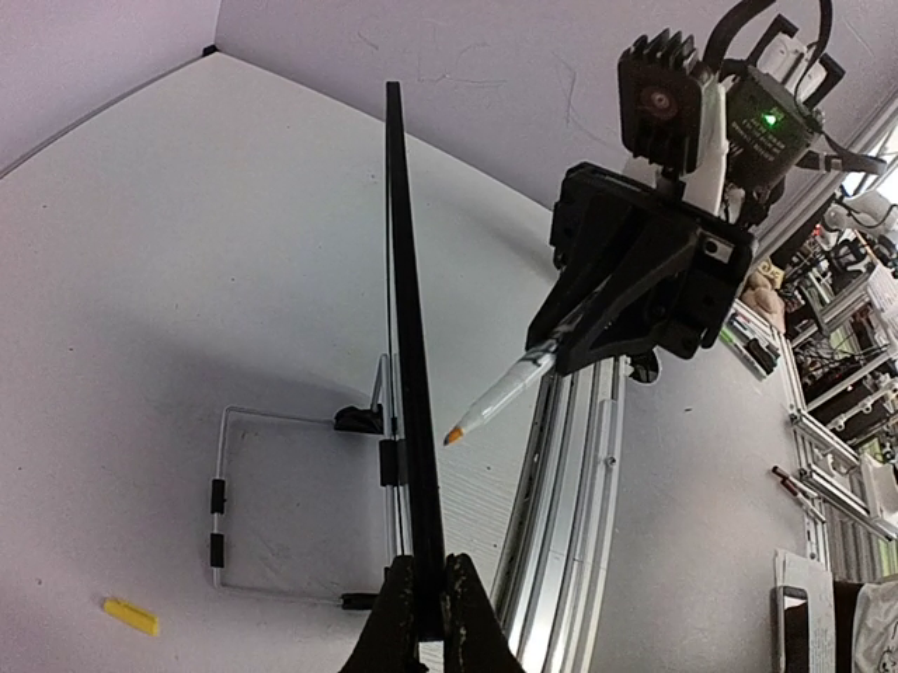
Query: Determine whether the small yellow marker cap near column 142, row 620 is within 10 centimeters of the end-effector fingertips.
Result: no
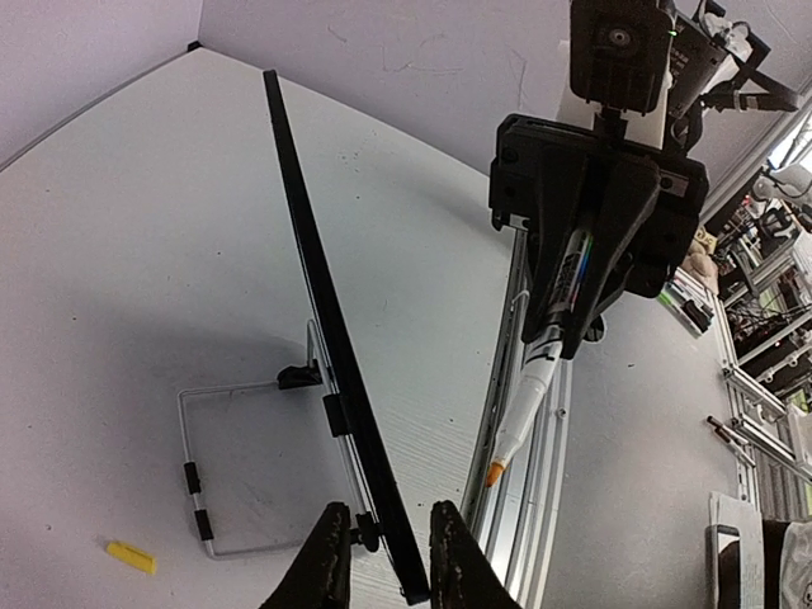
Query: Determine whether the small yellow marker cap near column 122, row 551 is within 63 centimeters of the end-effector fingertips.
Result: yes
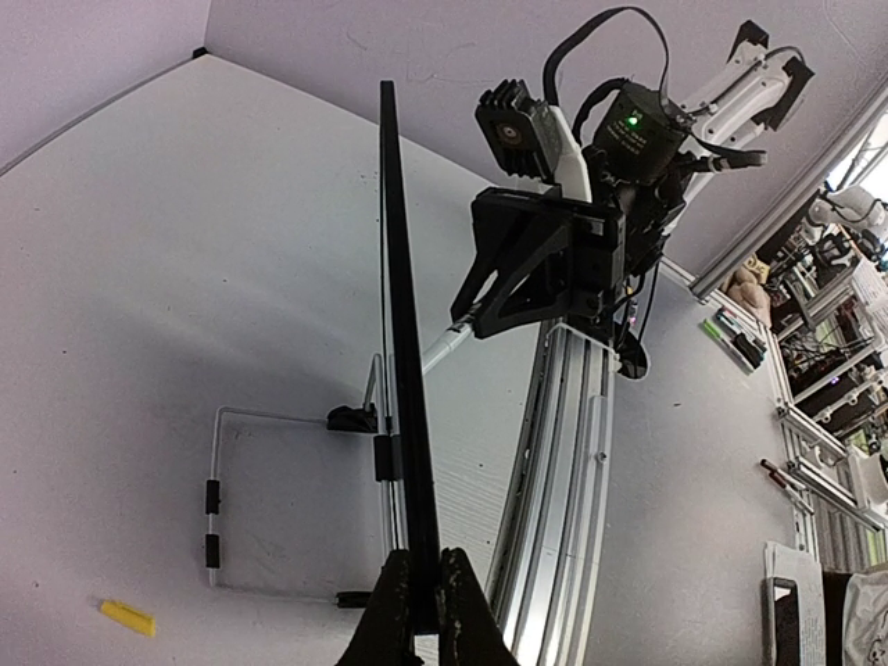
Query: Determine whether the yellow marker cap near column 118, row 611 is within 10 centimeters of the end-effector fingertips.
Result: no
